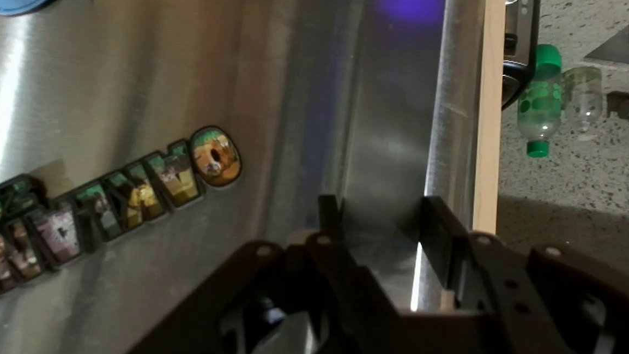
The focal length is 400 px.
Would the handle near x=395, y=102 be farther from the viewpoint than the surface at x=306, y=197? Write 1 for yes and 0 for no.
0
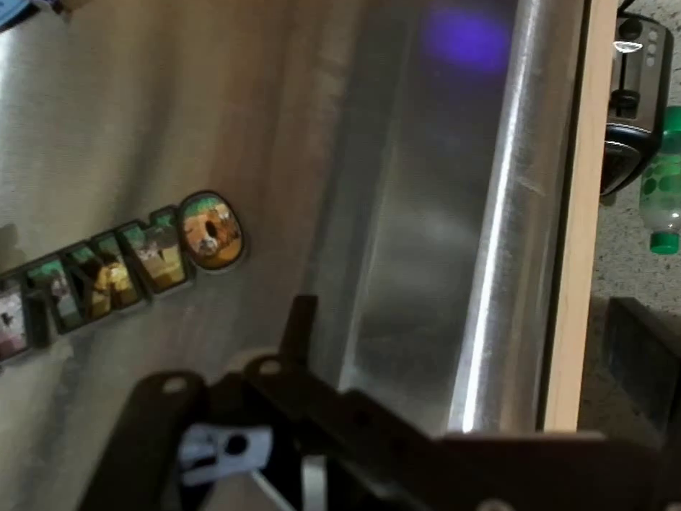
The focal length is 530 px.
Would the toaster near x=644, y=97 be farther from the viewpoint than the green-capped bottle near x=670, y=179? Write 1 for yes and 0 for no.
0
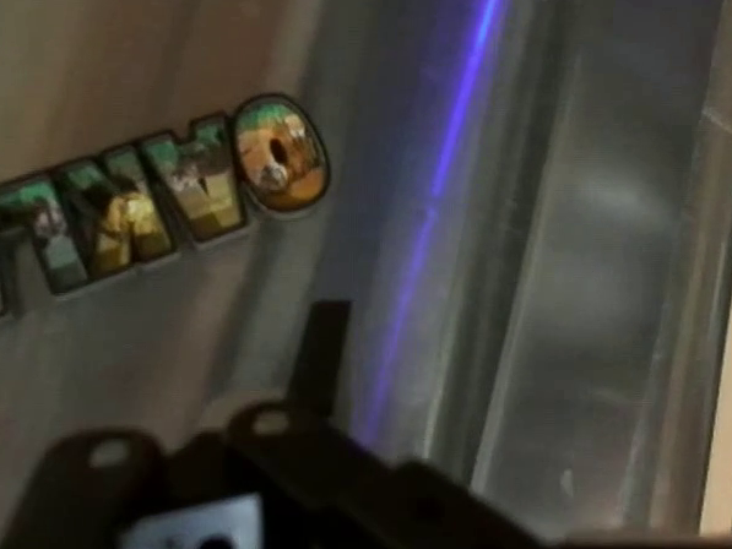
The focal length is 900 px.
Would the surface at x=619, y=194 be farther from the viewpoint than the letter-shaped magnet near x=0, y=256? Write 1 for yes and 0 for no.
1
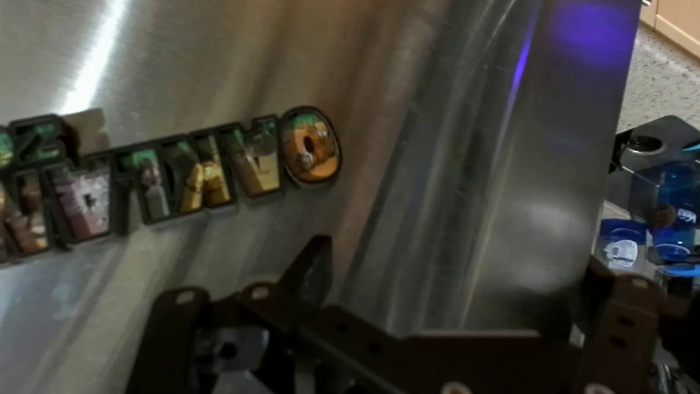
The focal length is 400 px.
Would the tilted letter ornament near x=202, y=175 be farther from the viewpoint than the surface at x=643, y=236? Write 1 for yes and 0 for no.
0
